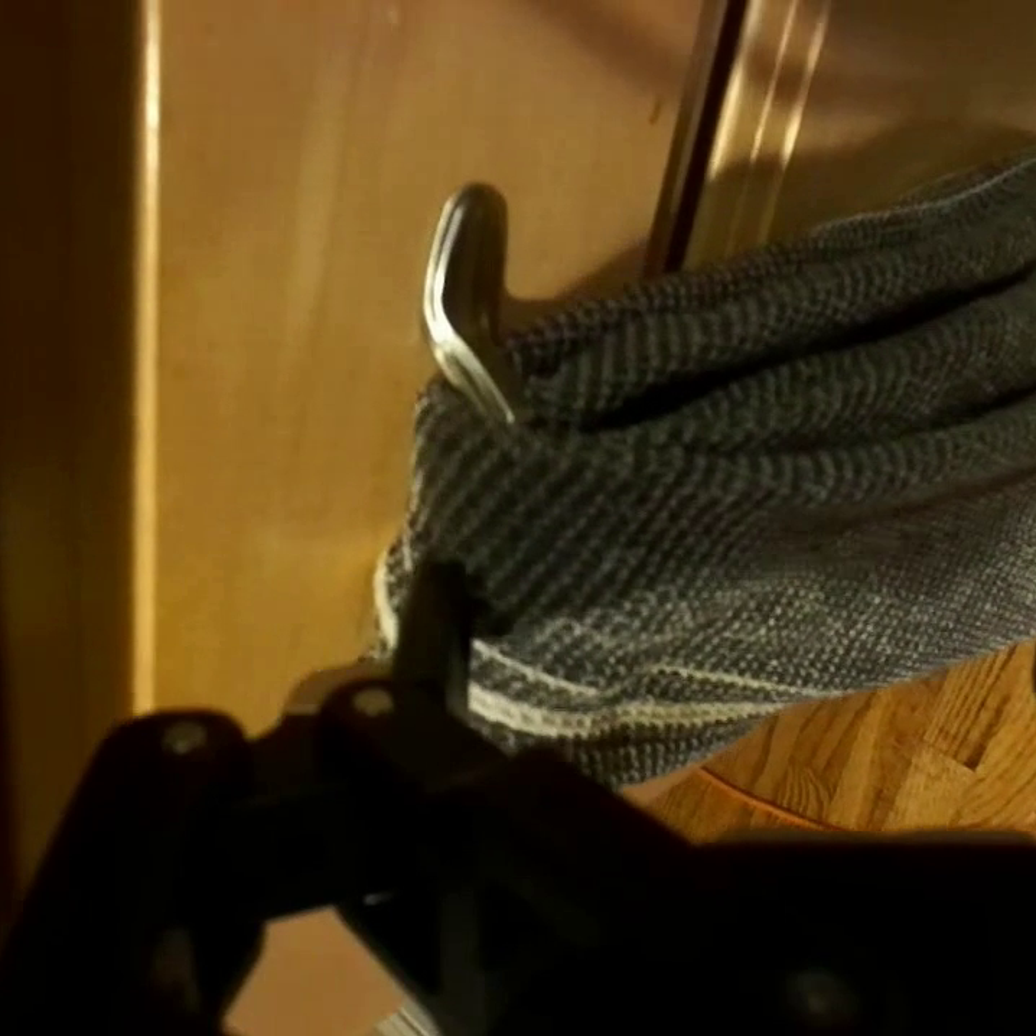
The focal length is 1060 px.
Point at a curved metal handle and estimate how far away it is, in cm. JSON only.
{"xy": [466, 282], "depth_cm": 17.7}
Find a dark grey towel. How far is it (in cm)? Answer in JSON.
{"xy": [857, 462], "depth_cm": 20.2}
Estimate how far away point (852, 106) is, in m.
0.263
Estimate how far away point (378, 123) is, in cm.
15.2
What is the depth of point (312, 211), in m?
0.150
